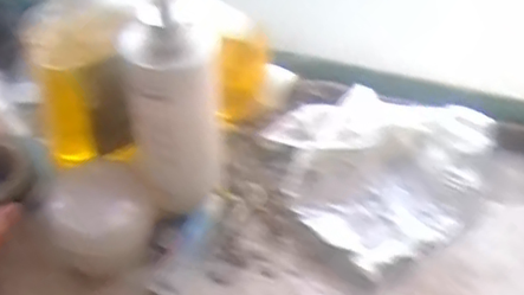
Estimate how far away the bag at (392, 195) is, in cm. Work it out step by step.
Opposite edges: (260, 134), (495, 134)
True size ≈ 16.4 cm
Size in pixels = 495 − 260 = 235 px
Focal length ≈ 720 px
Distance from the camera = focal length × true size ÷ size in pixels = 720 × 16.4 ÷ 235 = 50.2 cm
